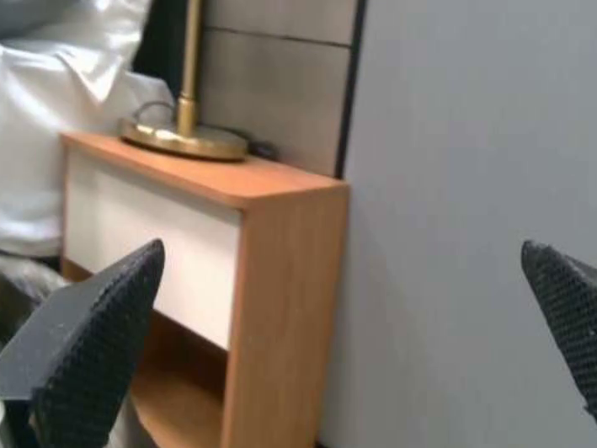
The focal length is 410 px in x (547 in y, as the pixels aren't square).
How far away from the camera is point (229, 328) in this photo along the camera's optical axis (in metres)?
0.54

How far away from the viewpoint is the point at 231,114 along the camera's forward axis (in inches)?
35.59

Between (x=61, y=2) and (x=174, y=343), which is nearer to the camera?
(x=61, y=2)

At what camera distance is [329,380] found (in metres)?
0.87

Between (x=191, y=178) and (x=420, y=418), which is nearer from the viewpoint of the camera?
(x=191, y=178)

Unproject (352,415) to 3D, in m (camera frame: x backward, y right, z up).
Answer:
(-0.854, 0.113, -0.303)

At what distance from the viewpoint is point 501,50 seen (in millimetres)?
622

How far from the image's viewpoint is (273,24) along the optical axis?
2.690 feet

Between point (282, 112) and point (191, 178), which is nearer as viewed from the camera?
point (191, 178)

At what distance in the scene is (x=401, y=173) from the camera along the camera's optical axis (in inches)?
28.72

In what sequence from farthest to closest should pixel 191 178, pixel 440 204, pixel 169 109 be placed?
1. pixel 169 109
2. pixel 440 204
3. pixel 191 178

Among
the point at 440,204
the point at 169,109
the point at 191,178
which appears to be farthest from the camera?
the point at 169,109

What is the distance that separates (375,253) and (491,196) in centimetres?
21.9

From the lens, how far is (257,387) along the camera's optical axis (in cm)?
61.4

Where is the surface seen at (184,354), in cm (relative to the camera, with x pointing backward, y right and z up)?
(-97.9, -27.3, -23.4)

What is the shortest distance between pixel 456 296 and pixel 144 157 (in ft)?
1.76

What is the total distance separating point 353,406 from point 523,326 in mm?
356

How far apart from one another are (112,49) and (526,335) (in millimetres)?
804

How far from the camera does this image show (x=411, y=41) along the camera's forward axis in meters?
0.69

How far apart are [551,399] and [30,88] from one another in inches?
35.40

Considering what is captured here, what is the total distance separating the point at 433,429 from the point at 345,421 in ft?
0.61

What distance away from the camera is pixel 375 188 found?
757 mm

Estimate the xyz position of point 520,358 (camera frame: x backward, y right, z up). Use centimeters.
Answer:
(-66.8, 36.9, -16.7)
